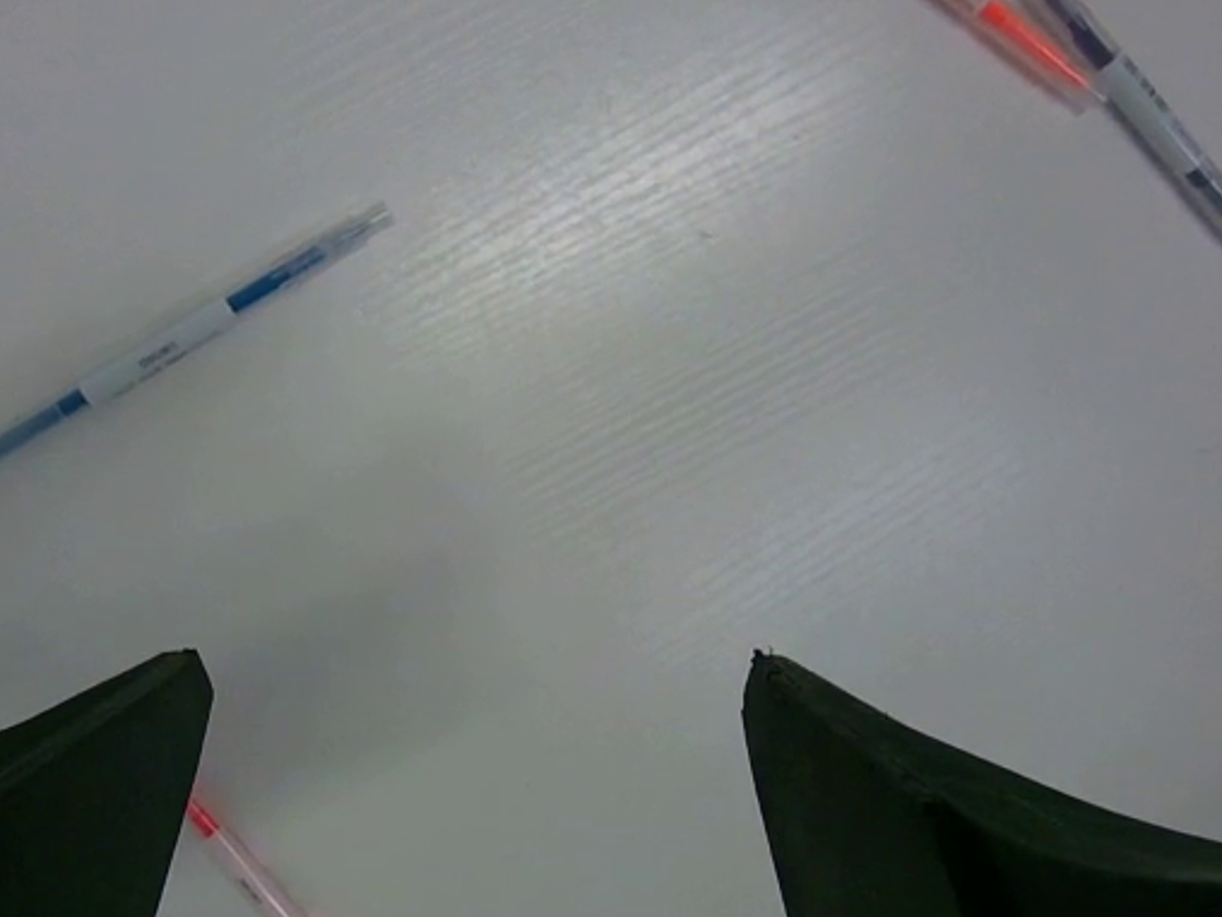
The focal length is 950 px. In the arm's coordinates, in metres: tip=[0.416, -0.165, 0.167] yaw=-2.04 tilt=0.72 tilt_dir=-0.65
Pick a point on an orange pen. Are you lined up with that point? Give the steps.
Orange pen: at (1047, 61)
Spot straight below the gripper: (410, 537)
Gap right in the image ~ 0.206 m
Gap up in the image ~ 0.148 m
Image right, in the arm's axes = (cos(yaw), sin(yaw)) = (cos(-2.04), sin(-2.04)) = (-0.452, -0.892)
Image up, in the arm's axes = (-sin(yaw), cos(yaw)) = (0.892, -0.452)
Move = gap right * image right + gap up * image up = 0.206 * (-0.452, -0.892) + 0.148 * (0.892, -0.452) = (0.039, -0.251) m
Goal = tip + move = (0.416, -0.165) + (0.039, -0.251) = (0.455, -0.416) m
Length of the move = sqrt(0.039**2 + (-0.251)**2) = 0.254 m
Lined up (within 0.02 m)? 0.254 >= 0.02, so no
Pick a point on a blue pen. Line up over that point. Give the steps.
Blue pen: at (215, 316)
Spot straight below the gripper: (410, 537)
Gap right in the image ~ -0.055 m
Gap up in the image ~ 0.067 m
Image right, in the arm's axes = (cos(yaw), sin(yaw)) = (cos(-2.04), sin(-2.04)) = (-0.452, -0.892)
Image up, in the arm's axes = (-sin(yaw), cos(yaw)) = (0.892, -0.452)
Move = gap right * image right + gap up * image up = -0.055 * (-0.452, -0.892) + 0.067 * (0.892, -0.452) = (0.085, 0.019) m
Goal = tip + move = (0.416, -0.165) + (0.085, 0.019) = (0.501, -0.146) m
Length of the move = sqrt(0.085**2 + 0.019**2) = 0.087 m
Lined up before moving (within 0.02 m)? 0.087 >= 0.02, so no
